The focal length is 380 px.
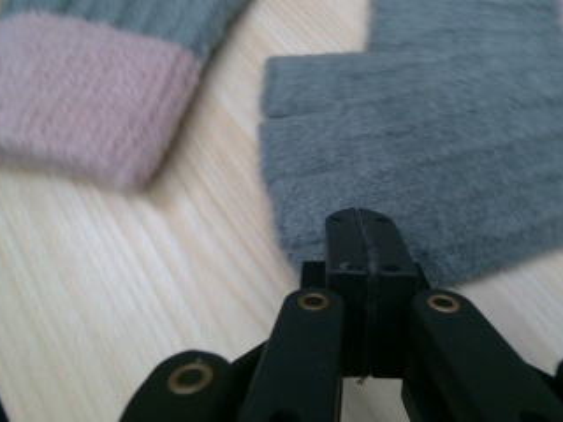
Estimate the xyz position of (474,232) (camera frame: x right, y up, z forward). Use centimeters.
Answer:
(6.0, -0.7, 11.3)

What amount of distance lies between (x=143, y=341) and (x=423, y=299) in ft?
0.288

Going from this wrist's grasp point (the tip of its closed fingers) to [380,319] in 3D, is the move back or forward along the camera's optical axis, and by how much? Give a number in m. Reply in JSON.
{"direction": "back", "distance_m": 0.039}

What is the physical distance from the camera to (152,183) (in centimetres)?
13.6

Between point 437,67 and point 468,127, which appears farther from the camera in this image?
point 437,67

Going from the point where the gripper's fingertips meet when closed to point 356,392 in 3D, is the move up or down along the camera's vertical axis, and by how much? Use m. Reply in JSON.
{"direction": "down", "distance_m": 0.040}

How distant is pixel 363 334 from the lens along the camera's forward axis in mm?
73

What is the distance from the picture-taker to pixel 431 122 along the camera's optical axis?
0.110 m

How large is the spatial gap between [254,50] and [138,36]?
0.041 metres

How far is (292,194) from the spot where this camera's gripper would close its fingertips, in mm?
20

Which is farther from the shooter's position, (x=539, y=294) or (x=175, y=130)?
(x=175, y=130)

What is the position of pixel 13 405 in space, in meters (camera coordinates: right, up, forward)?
(-0.079, -0.057, 0.120)

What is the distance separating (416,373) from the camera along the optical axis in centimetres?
6.6

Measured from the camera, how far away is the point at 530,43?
0.131m

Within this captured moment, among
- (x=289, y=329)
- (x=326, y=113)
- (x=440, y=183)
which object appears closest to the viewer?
(x=289, y=329)

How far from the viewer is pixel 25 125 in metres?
0.127

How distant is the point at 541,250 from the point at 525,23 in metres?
0.087

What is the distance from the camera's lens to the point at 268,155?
132mm

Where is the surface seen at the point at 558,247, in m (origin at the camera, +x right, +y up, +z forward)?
(0.084, -0.011, 0.108)

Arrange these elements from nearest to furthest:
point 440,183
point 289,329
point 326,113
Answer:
point 289,329 < point 440,183 < point 326,113

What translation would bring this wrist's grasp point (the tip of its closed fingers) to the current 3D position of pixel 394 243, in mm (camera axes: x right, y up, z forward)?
(5, -1, -31)

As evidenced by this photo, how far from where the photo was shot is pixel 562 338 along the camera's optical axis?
10.1 centimetres

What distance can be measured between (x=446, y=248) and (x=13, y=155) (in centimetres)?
13.4

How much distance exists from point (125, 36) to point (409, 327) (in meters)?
0.134

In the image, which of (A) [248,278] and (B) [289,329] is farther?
(A) [248,278]

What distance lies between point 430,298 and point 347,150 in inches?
2.16

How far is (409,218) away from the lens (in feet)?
0.315
